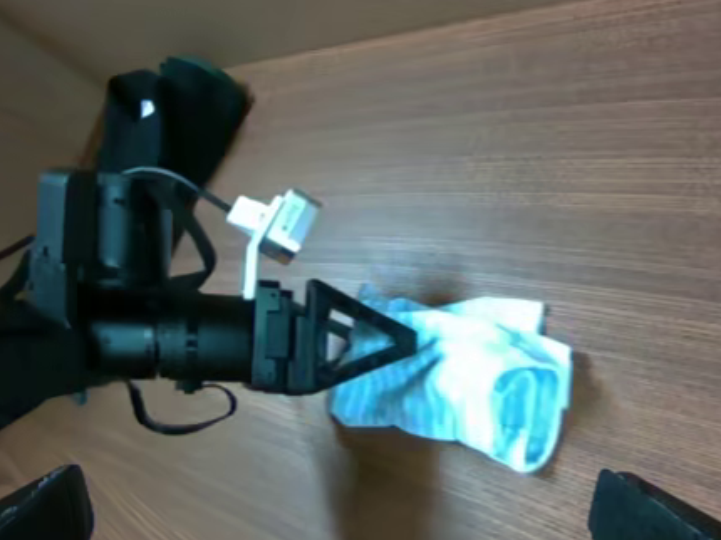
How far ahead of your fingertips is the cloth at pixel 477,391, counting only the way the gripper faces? approx. 7.8 inches
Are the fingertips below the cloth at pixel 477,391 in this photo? yes
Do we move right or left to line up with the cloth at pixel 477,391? right
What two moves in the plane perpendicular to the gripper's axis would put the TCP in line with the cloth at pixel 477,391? right 2.8 inches, down 4.5 inches
